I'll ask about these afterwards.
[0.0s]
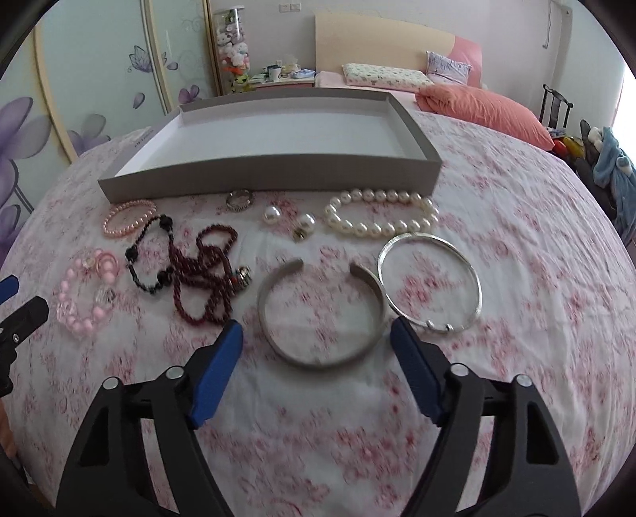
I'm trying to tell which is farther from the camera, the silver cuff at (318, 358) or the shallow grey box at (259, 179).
the shallow grey box

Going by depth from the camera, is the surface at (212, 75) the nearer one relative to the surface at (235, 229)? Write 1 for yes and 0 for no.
0

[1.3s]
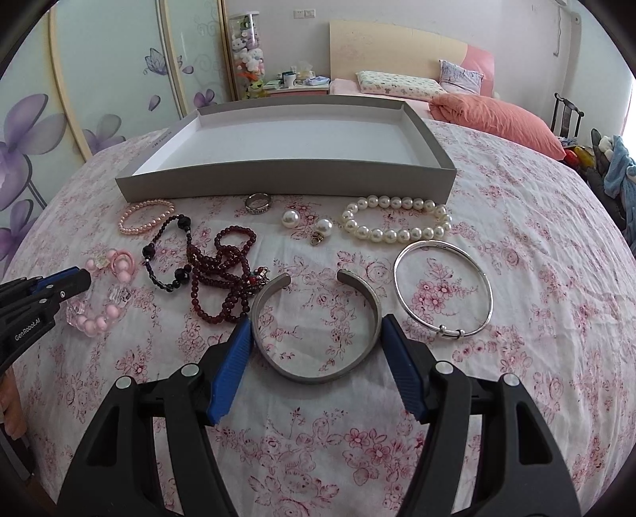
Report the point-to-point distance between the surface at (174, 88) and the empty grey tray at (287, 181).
154.5 centimeters

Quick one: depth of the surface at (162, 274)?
15.0 centimeters

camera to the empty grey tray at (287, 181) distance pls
18.2 centimeters

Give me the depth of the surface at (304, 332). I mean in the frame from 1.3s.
12.4 centimeters

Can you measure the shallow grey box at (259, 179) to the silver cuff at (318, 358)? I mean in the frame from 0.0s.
13.9 centimeters

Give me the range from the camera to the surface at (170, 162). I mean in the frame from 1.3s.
25.7 centimeters

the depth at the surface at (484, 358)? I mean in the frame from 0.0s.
10.7 centimeters

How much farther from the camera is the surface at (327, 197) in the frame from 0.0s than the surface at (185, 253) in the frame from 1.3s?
2.5 centimeters

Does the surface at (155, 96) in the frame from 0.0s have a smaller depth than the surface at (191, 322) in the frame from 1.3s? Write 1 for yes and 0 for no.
0

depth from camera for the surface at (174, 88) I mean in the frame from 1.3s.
103.0 centimeters

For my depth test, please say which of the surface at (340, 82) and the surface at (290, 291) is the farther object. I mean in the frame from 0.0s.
the surface at (340, 82)

